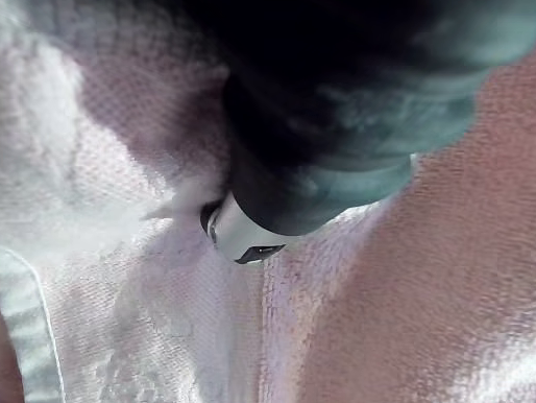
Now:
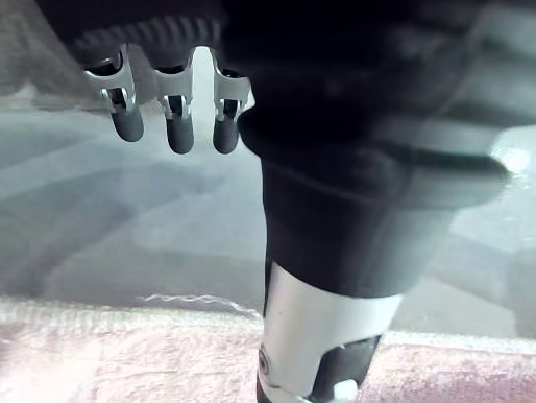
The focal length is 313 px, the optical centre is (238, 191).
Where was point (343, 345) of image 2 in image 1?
moved
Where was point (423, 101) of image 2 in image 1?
on the gripper
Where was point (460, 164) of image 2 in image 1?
moved
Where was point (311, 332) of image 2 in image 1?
moved
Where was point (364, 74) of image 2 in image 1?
on the gripper
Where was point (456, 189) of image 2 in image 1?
moved
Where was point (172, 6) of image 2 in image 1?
on the gripper
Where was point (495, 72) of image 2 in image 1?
moved
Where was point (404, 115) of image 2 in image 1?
on the gripper
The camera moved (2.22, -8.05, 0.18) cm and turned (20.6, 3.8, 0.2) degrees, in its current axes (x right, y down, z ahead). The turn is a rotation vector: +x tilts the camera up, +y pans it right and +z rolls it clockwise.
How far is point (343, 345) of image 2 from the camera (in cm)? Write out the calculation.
Same point in image 1: it moved, so can't triangulate
Depth by eye ≈ 7.1 cm
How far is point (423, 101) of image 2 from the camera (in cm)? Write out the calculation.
Same point in image 1: it moves with the camera, so can't triangulate
Depth by eye ≈ 5.2 cm
